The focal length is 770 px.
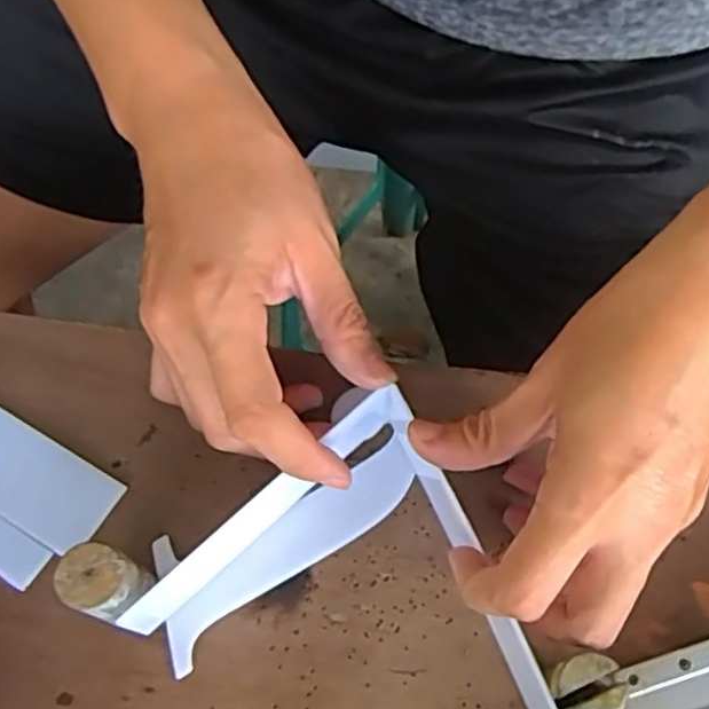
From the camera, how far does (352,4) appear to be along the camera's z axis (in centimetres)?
42.8

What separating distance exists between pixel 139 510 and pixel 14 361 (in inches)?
3.90

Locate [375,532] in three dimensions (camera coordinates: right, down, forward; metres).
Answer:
(0.009, 0.078, 0.327)

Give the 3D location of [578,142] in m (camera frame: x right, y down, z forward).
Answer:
(0.124, -0.115, 0.430)

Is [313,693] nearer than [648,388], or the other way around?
[648,388]

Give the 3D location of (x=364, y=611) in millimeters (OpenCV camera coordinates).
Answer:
(4, 108, 312)

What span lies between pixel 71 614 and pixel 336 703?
11.8 cm

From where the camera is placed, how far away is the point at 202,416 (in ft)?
1.01

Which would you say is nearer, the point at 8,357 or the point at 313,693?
the point at 313,693

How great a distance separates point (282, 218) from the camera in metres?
0.30

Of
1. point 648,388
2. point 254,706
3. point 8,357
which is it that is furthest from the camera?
point 8,357

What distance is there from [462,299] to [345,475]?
253mm

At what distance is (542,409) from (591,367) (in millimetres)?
29

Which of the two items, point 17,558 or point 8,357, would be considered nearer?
point 17,558

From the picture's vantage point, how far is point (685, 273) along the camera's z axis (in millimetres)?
244

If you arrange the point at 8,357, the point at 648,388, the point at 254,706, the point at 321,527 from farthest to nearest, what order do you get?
the point at 8,357, the point at 321,527, the point at 254,706, the point at 648,388

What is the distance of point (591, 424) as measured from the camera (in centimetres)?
24.0

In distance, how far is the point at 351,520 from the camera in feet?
1.08

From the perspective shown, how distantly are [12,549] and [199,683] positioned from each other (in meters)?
0.10

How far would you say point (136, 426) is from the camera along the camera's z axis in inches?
14.01

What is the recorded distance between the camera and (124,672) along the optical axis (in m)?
0.31

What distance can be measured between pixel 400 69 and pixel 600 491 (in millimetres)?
282

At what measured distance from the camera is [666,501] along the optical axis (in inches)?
9.35
